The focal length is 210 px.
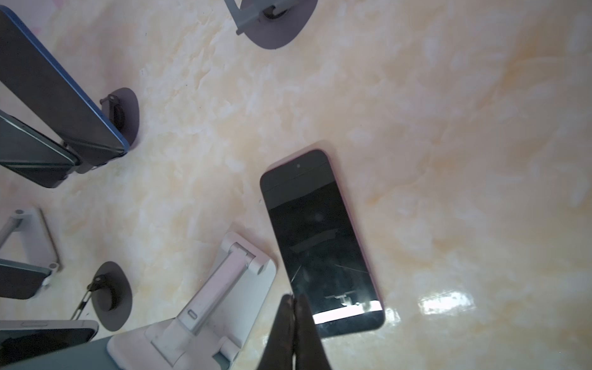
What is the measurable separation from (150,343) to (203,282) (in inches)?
3.39

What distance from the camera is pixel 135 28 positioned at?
0.286 metres

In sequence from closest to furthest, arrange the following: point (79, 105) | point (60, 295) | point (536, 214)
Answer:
point (536, 214) → point (79, 105) → point (60, 295)

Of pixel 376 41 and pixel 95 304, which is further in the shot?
pixel 95 304

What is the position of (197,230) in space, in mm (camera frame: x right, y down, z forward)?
(-112, 49, 239)

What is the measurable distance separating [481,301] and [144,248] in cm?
34.3

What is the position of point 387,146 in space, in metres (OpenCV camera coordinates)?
(0.075, -0.030, 0.176)

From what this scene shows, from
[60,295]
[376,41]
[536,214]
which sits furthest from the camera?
[60,295]

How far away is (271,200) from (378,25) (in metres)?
0.170

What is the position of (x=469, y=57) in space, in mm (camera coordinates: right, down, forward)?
(128, -89, 160)

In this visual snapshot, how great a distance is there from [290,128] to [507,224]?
0.178m

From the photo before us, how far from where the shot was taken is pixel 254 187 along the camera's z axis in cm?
21.6

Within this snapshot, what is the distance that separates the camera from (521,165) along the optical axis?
0.148 metres

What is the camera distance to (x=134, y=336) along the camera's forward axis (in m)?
0.147

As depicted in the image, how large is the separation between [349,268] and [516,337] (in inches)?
4.47

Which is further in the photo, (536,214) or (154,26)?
(154,26)

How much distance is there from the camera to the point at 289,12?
20.7 cm

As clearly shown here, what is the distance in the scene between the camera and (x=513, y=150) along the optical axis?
0.489 ft

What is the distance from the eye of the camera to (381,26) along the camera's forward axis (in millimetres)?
181

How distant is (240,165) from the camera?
0.731ft

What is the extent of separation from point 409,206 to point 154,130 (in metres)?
0.298

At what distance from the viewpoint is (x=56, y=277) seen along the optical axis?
0.331m

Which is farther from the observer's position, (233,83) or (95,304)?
(95,304)
